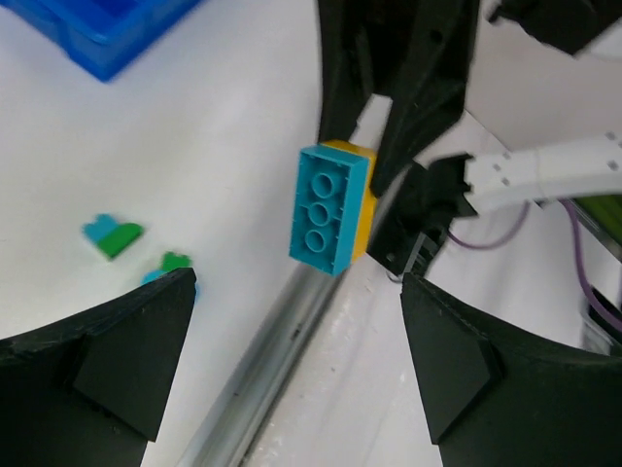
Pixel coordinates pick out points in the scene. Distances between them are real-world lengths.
Question: Report the point-to-point distance between the spot at <506, 324> and the spot at <500, 91>. No need to be exact.
Answer: 730 millimetres

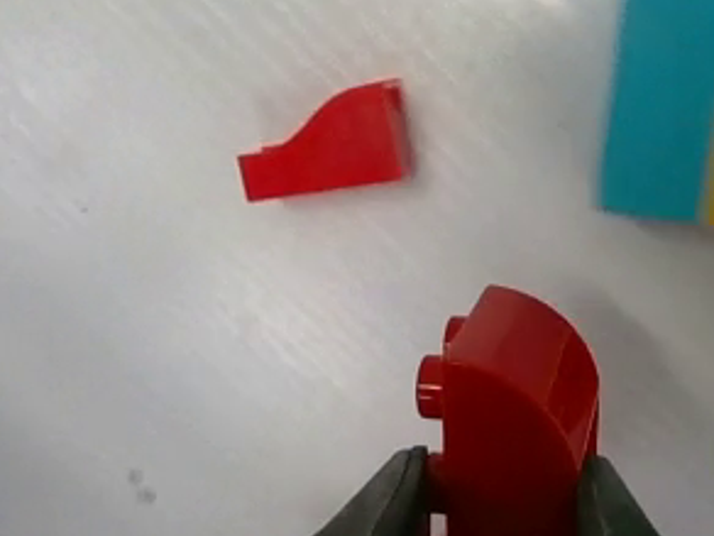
Question: Report the point-to-point distance between the spot at <683, 55> and the spot at <502, 524>. No need to be exact.
Answer: 81 millimetres

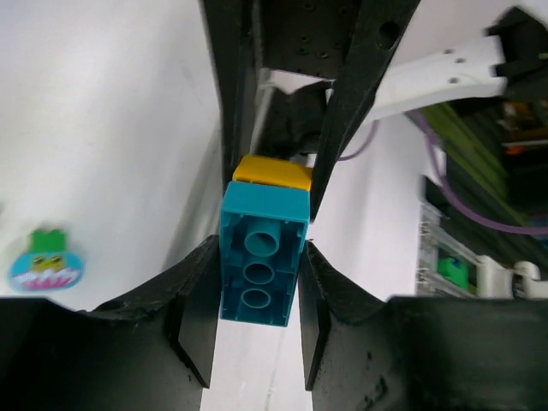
Question: Report the point-to-point distance between the spot at <288, 12> and the spot at <91, 102>. No need to be exact.
Answer: 362 millimetres

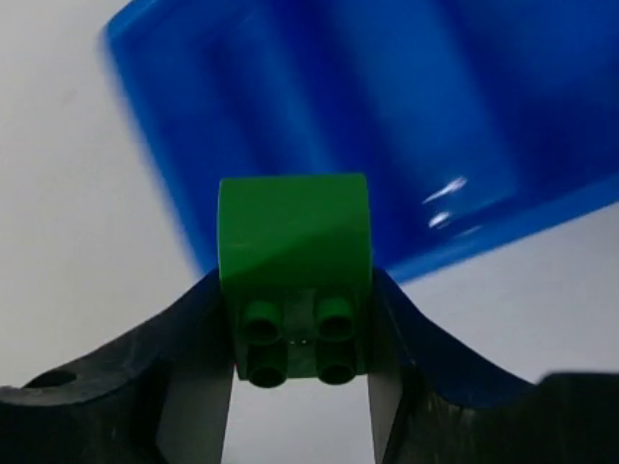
Question: Report the point-to-point distance between the spot at <579, 59> and the spot at <294, 314>. No need to be exact.
Answer: 239 millimetres

